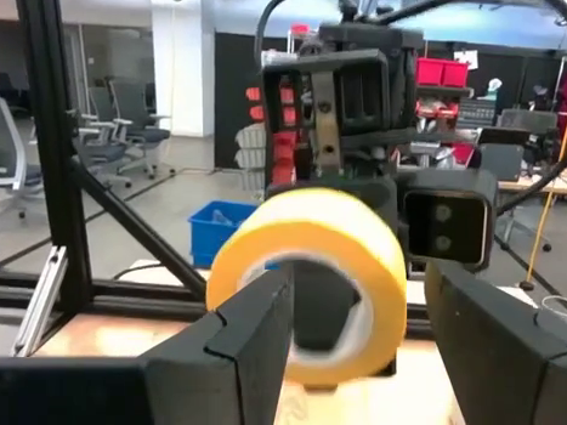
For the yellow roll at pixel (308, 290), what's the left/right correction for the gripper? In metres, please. 0.014 m to the left
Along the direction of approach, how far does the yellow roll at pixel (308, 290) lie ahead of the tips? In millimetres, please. 16 mm
